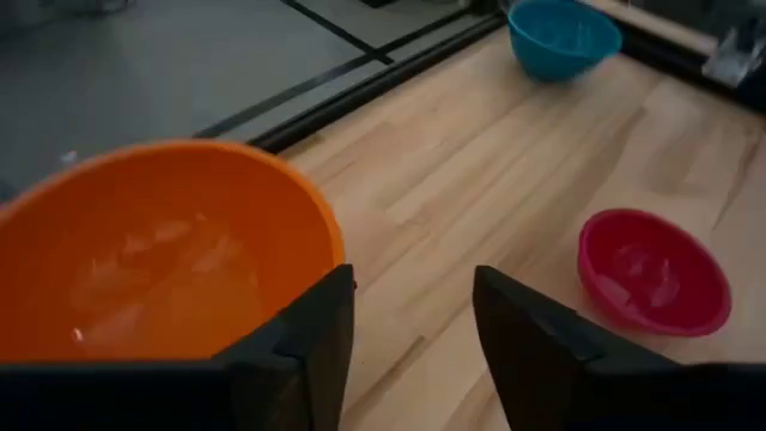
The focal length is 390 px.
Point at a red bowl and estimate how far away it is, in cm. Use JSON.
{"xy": [652, 277], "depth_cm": 33.9}
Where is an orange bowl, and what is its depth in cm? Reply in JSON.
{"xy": [165, 243], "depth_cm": 30.6}
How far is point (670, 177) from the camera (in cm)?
44.9
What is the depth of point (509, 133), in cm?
47.0
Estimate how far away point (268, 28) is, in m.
2.046
